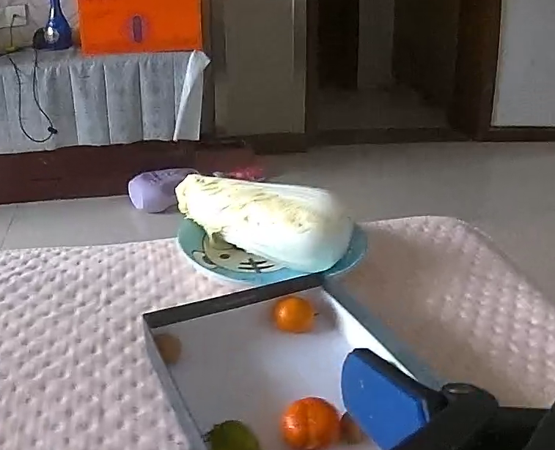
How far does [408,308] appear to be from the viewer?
0.53m

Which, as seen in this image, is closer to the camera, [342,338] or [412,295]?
[342,338]

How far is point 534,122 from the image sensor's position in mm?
2697

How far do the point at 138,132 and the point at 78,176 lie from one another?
0.852 feet

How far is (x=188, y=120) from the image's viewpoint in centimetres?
181.0

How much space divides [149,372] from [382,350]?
7.56 inches

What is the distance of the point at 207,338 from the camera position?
1.499ft

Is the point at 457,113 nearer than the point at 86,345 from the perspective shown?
No

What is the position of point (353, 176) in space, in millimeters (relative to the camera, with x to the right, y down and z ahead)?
(314, -195, 2220)

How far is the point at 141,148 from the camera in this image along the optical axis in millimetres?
1810

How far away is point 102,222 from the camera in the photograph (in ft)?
5.54

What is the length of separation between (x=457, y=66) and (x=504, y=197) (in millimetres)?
943

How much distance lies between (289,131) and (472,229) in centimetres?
172.8

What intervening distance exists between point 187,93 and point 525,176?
5.182 ft

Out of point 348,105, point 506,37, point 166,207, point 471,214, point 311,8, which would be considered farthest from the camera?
point 348,105

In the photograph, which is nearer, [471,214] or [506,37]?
[471,214]

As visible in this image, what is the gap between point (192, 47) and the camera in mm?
1720

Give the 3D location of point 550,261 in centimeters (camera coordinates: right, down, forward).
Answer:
(93.0, 11.9, 168.4)

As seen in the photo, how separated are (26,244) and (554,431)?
1.66 metres

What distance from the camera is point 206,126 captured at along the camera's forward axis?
7.025ft

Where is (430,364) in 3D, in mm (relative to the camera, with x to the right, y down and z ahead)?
(138, 119, 458)

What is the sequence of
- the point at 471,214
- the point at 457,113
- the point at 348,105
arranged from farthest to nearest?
the point at 348,105 > the point at 457,113 > the point at 471,214

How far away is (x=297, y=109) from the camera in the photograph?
7.640 ft
